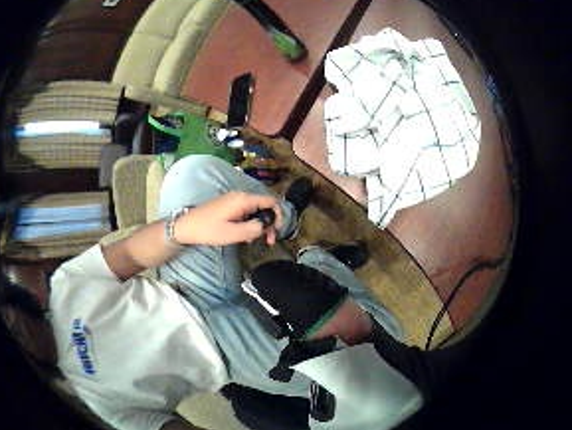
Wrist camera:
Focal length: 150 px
> What is the depth value of the spot at (119, 248), in millimetres? Reply in plain English.
The depth is 200 mm.
> Guess how far the spot at (313, 76) is from the lens. I need it in millimetres. Reply in plain English.
241 mm.
> I want to know how far the spot at (250, 74) is from the camera. I need it in millimetres. Reply in plain English.
I'd estimate 301 mm.
> Tell me the distance between the camera and the spot at (282, 60). I need it in millimetres. Reply in plain English.
259 mm or so.
> Compute the depth of the spot at (200, 258) in camera coordinates. I need it in millimetres. Reply in plain English.
I'd say 358 mm.
